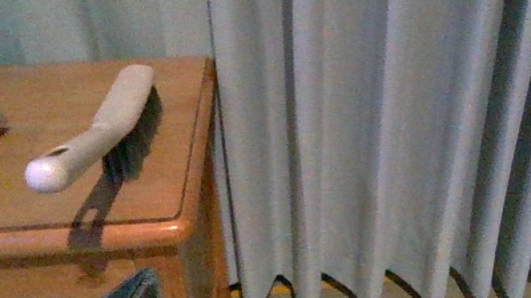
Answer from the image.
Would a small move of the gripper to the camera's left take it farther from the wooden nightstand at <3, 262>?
no
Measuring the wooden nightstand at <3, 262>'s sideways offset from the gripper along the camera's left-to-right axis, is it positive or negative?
negative
